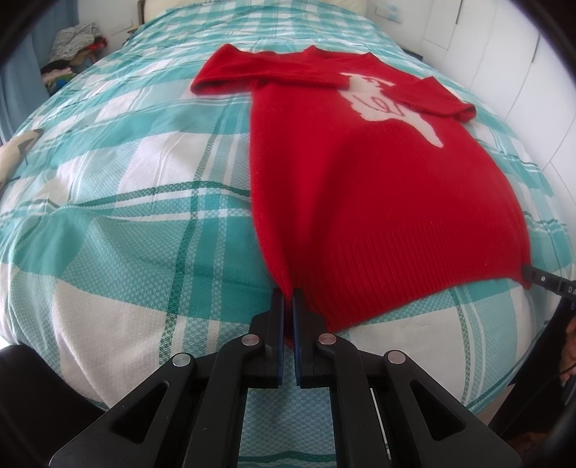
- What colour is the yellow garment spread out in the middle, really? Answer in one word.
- Red
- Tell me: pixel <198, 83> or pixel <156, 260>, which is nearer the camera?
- Pixel <156, 260>
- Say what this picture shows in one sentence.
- A red garment with its sleeves spread out lies on teal and white striped fabric, with dark gripper tips in front of it.
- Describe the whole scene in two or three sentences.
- A red garment is laid out on a broad surface covered with teal and white striped fabric. Its sleeves spread to either side at the far end, and its hem is toward the camera. Two dark prongs reach in from the bottom of the view, and there are dark shapes in the lower corners.
